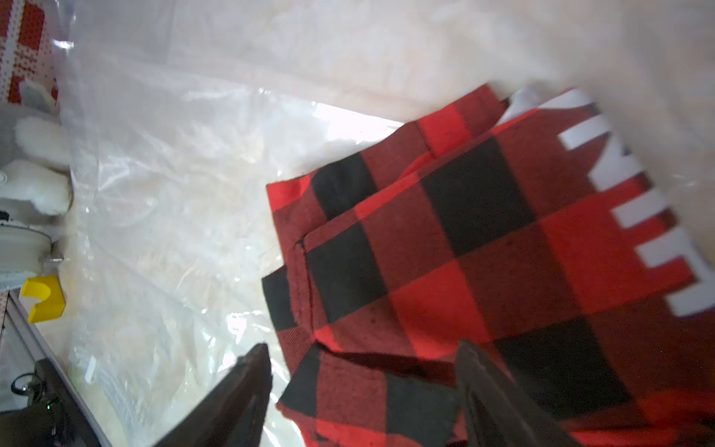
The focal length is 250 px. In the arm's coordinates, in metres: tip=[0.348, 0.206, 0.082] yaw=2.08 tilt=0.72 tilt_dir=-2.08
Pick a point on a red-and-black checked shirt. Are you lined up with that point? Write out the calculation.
Red-and-black checked shirt: pixel (505, 236)
Where the gripper would land if lowered vertically: (400, 326)
Gap right in the image: about 0.055 m
Gap up in the image: about 0.048 m
Image right, in the arm's axes = (cos(yaw), sin(yaw)) = (cos(2.08), sin(2.08)) = (-0.487, 0.873)
Image up, in the arm's axes = (-sin(yaw), cos(yaw)) = (-0.873, -0.487)
Move = gap right * image right + gap up * image up = 0.055 * (-0.487, 0.873) + 0.048 * (-0.873, -0.487) = (-0.069, 0.025) m
New position = tip + move = (0.348, 0.206) + (-0.069, 0.025) = (0.279, 0.231) m
Distance to move = sqrt((-0.069)^2 + 0.025^2) = 0.073 m
Lined up (within 0.02 m)? 0.073 >= 0.02, so no
